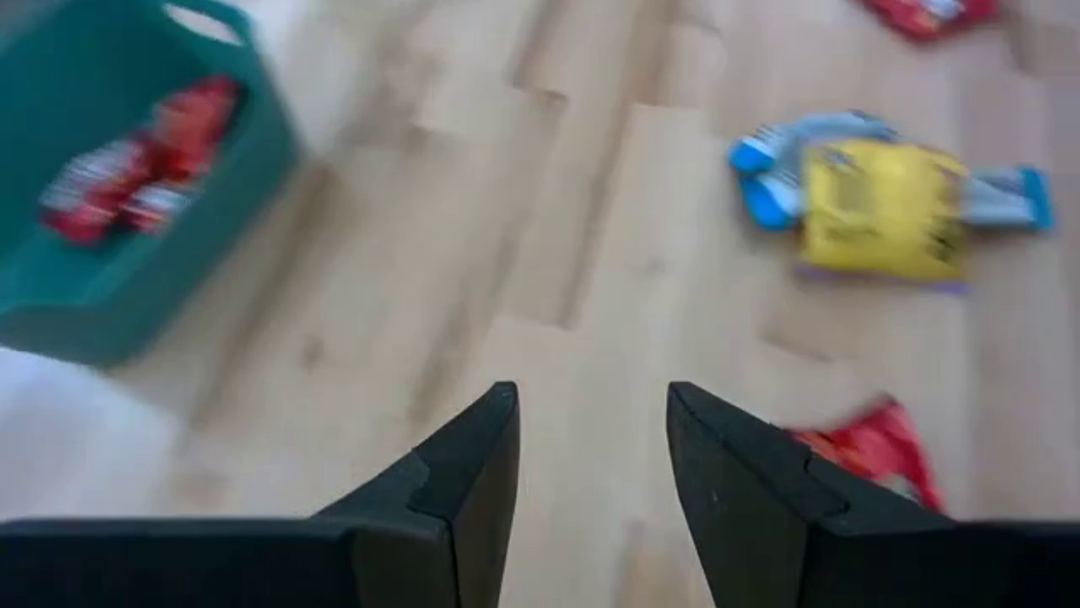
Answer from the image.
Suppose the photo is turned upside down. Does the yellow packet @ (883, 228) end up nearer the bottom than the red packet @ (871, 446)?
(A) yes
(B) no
(A)

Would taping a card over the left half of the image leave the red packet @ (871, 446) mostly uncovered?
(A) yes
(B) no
(A)

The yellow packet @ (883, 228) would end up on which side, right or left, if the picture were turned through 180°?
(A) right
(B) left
(B)

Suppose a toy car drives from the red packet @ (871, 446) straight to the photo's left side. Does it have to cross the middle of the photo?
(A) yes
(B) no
(A)

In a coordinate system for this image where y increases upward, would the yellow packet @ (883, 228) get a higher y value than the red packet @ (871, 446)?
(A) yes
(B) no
(A)

